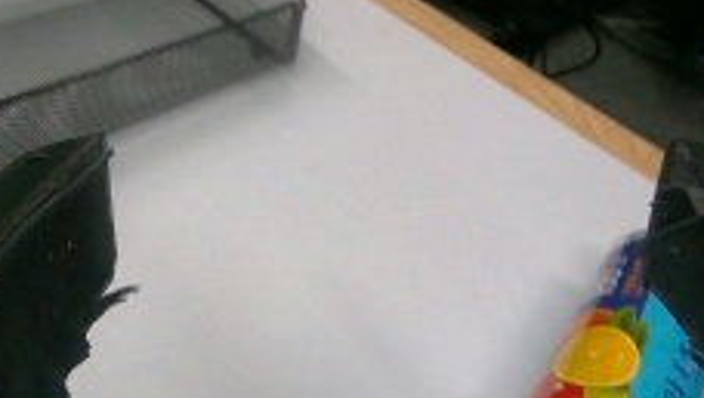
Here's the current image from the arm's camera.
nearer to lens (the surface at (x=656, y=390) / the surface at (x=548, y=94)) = surface at (x=656, y=390)
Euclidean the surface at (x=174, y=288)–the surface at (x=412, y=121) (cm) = 20
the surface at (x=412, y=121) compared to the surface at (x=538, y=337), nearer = surface at (x=538, y=337)
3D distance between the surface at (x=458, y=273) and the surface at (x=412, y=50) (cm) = 21
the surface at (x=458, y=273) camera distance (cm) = 36
